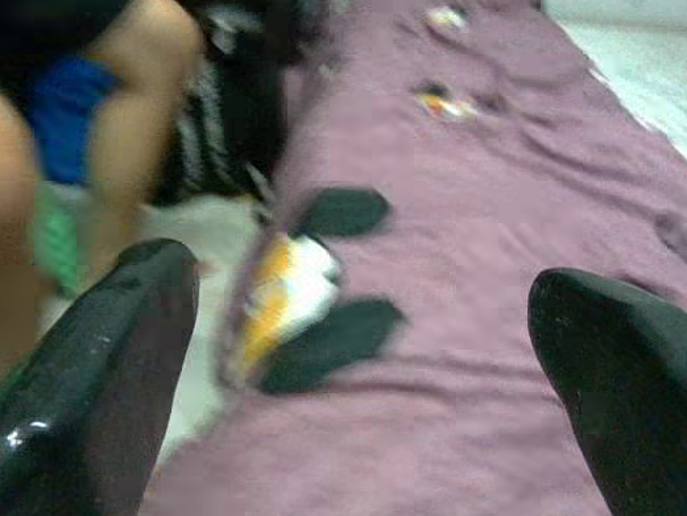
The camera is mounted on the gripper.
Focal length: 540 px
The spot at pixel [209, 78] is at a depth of 43.3 inches.
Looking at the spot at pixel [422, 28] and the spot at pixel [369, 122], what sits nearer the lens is the spot at pixel [369, 122].
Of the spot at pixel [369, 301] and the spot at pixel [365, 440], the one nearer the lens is the spot at pixel [365, 440].
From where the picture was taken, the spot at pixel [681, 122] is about 31.1 inches away.
